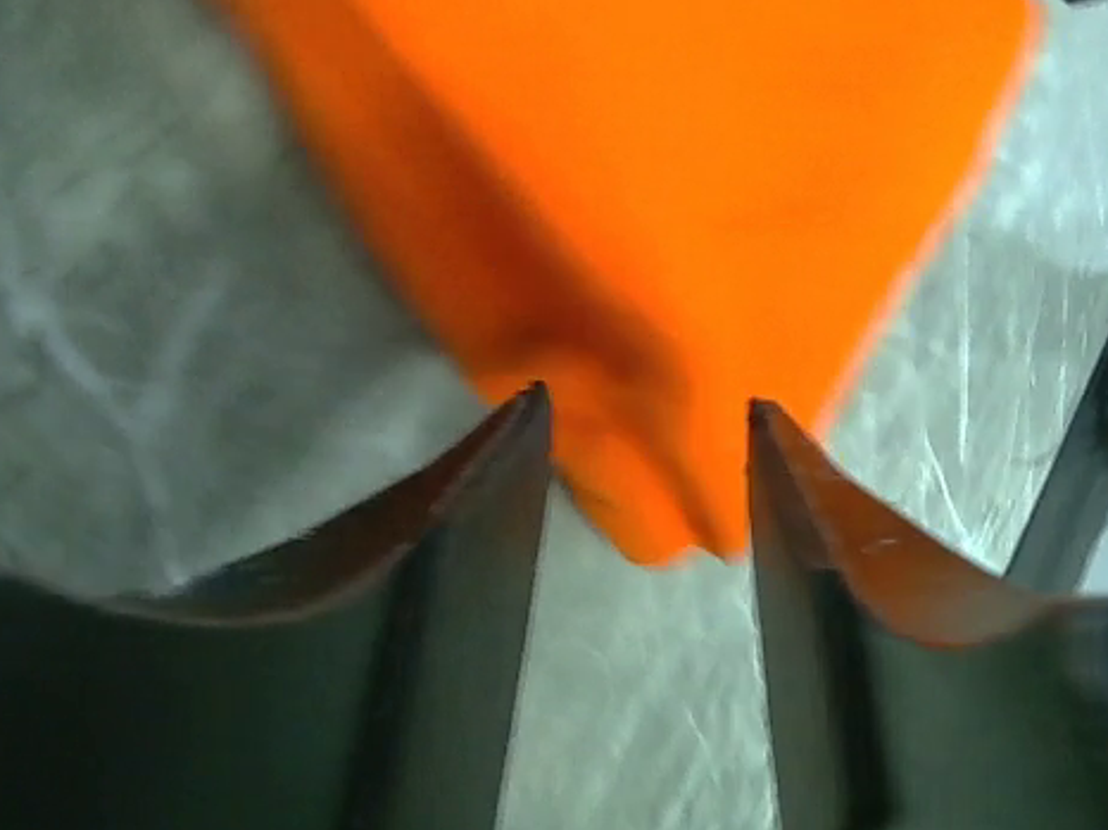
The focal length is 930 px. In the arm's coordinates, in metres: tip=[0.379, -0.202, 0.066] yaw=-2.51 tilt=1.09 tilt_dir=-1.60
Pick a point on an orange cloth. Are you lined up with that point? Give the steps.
Orange cloth: at (643, 27)
Going straight down, the gripper lands at: (469, 377)
Error right in the picture: about 0.014 m
Error up in the picture: about 0.064 m
Picture right, in the arm's axes = (cos(yaw), sin(yaw)) = (cos(-2.51), sin(-2.51)) = (-0.807, -0.590)
Picture up, in the arm's axes = (-sin(yaw), cos(yaw)) = (0.590, -0.807)
Move = error right * picture right + error up * picture up = 0.014 * (-0.807, -0.590) + 0.064 * (0.590, -0.807) = (0.026, -0.060) m
New position = tip + move = (0.379, -0.202) + (0.026, -0.060) = (0.405, -0.262) m
Length of the move = sqrt(0.026^2 + (-0.060)^2) = 0.065 m
Lined up (within 0.02 m)? 0.065 >= 0.02, so no
